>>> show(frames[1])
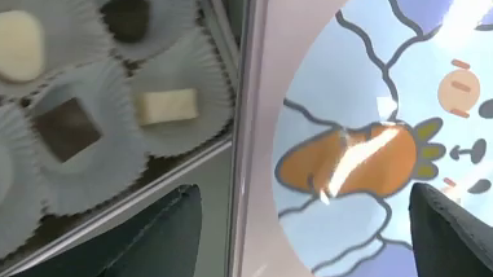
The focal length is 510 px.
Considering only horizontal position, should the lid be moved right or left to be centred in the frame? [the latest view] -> left
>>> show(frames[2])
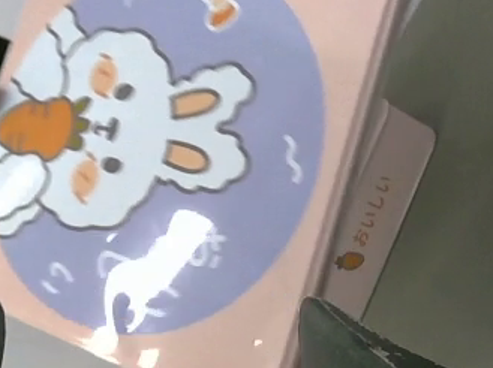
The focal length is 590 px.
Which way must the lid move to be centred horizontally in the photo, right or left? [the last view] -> right
